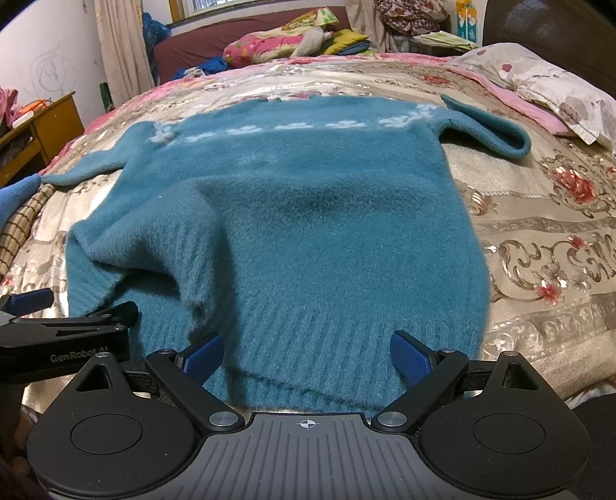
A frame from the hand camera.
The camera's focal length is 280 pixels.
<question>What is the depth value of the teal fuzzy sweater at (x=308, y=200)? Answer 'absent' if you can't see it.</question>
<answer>231mm</answer>
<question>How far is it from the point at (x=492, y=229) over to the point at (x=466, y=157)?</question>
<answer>133mm</answer>
